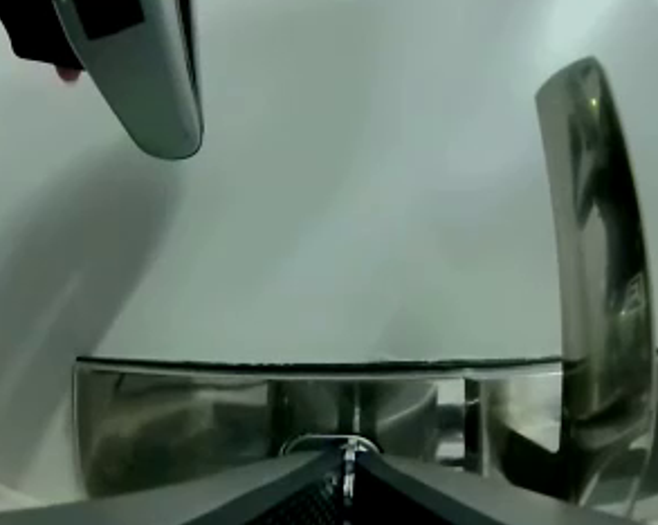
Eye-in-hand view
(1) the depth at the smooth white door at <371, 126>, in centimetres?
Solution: It's roughly 15.4cm from the lens.
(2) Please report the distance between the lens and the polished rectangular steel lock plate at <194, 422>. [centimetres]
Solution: 12.7cm from the camera.
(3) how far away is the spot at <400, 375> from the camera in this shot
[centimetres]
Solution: I'd say 12.2cm.
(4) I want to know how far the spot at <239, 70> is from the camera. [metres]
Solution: About 0.171m.
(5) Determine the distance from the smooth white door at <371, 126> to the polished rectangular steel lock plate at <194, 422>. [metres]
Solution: Best guess: 0.152m.
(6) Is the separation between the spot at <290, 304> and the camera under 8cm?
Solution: nope
